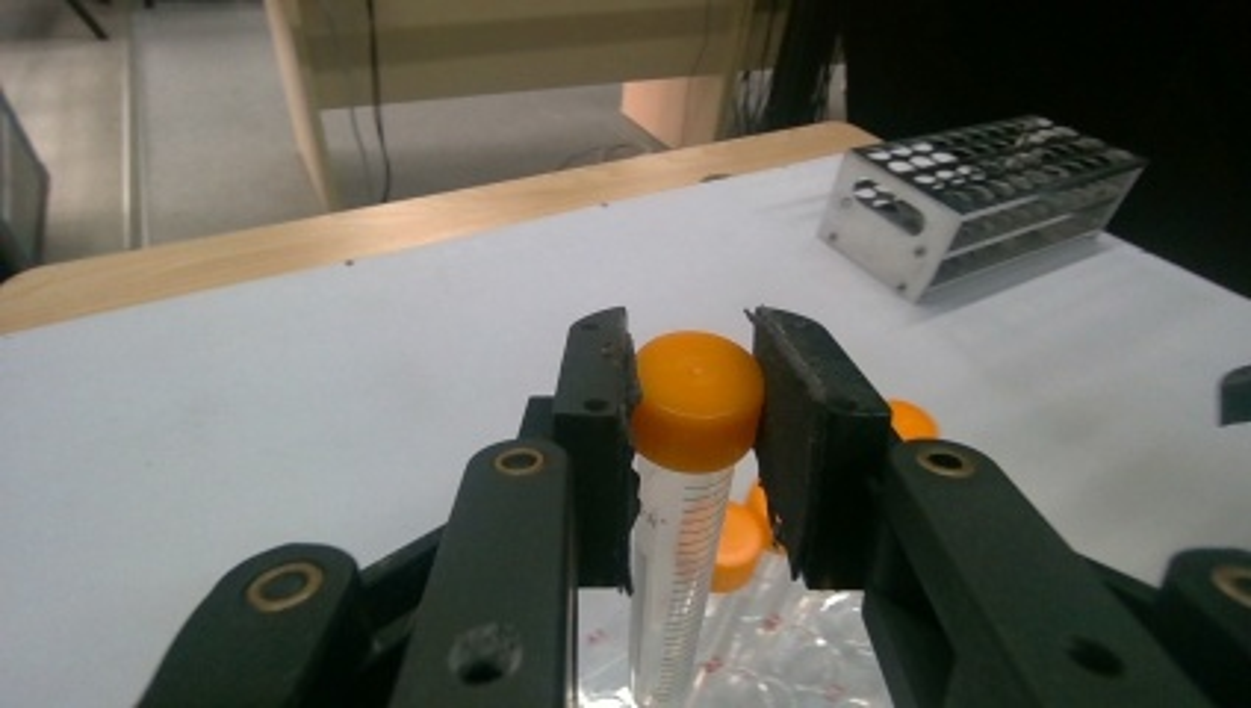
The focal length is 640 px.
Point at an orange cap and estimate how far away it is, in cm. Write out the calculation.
Location: (700, 379)
Edges: (643, 397), (761, 408)
Size in the image = √((761 - 643)² + (408 - 397)²) = 119 px
Physical size ≈ 1.8 cm
Depth = focal length × physical size / size in the image = 640 × 1.8 / 119 = 9.7 cm
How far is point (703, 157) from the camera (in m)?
0.656
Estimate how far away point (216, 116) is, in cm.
211.9
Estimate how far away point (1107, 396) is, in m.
0.398
